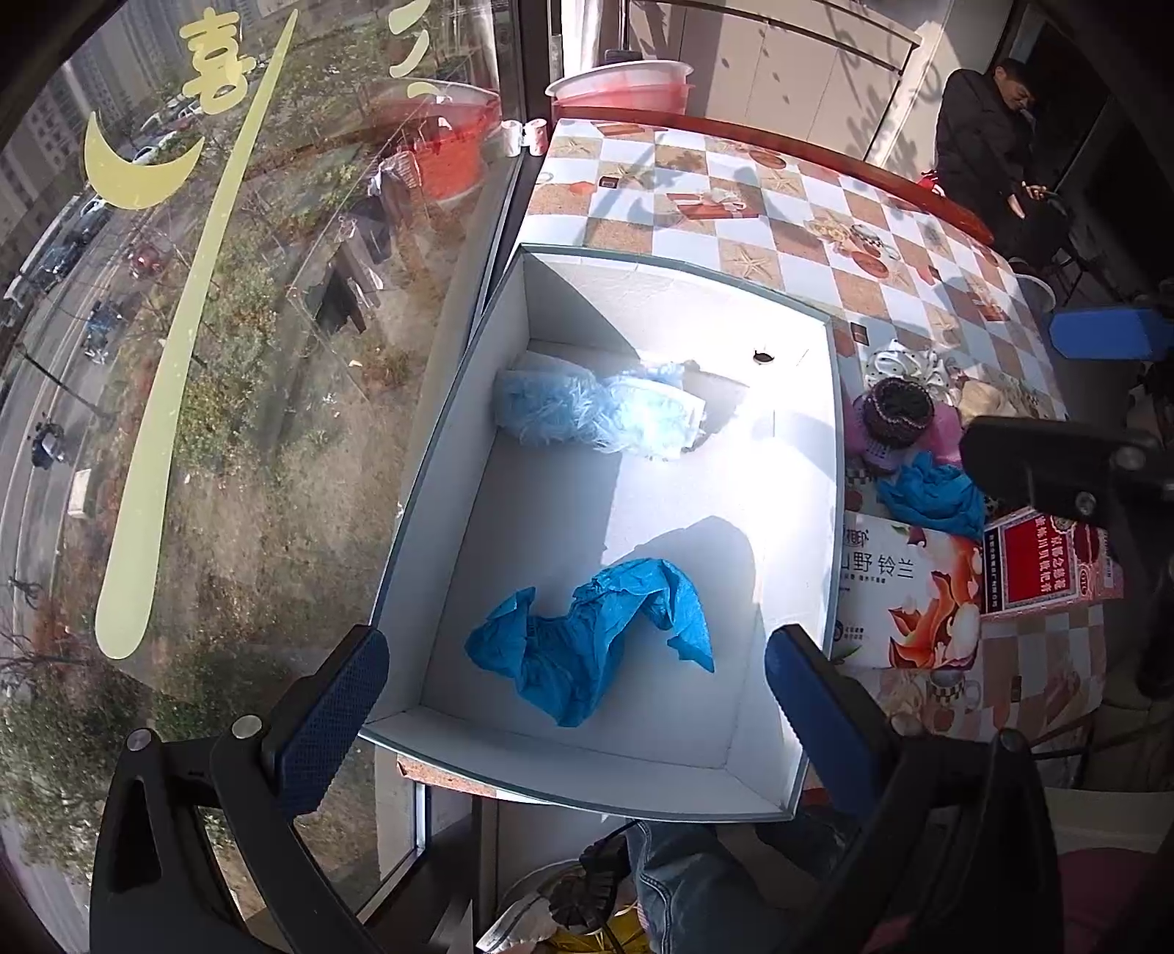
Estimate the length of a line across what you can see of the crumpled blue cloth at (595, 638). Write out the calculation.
Physical size ≈ 11.3 cm
Edge pixels: (503, 676), (699, 597)
Apparent size = sqrt((699 - 503)^2 + (676 - 597)^2) = 211 px
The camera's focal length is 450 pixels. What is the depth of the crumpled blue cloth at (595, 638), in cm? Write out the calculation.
Depth = focal length * physical size / apparent size = 450 * 11.3 / 211 = 24.1 cm
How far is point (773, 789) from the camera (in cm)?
17.1
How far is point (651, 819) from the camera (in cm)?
14.7
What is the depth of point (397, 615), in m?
0.19
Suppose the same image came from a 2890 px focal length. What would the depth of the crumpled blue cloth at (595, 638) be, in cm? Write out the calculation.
Depth = focal length * physical size / apparent size = 2890 * 11.3 / 211 = 154.8 cm
